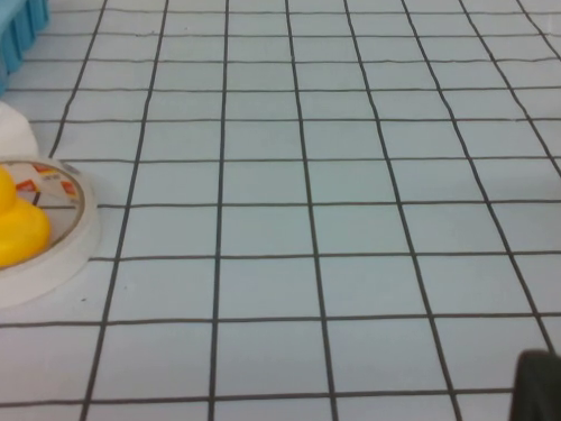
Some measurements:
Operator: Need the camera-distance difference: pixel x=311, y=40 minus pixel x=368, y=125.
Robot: 74 mm behind.
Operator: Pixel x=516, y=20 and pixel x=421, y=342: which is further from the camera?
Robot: Pixel x=516, y=20, by depth.
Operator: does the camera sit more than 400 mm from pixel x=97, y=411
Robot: No.
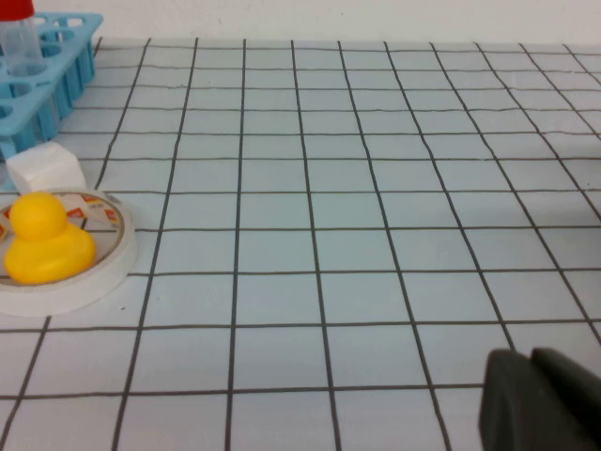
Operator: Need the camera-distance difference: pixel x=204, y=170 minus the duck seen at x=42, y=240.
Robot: 101 mm behind.
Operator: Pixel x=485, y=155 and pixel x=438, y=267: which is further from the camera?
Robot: Pixel x=485, y=155, by depth.
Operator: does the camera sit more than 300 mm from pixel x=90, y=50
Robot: Yes.
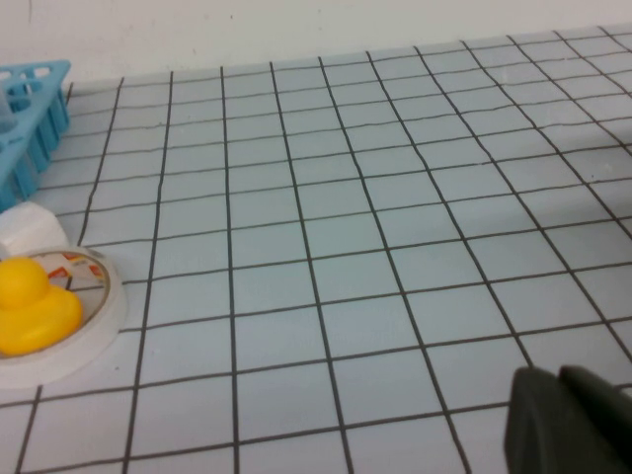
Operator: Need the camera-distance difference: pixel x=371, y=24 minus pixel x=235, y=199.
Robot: 161 mm behind.
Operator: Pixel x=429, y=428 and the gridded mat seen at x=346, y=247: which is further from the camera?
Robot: The gridded mat seen at x=346, y=247, by depth.
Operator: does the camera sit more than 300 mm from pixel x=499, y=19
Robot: Yes.
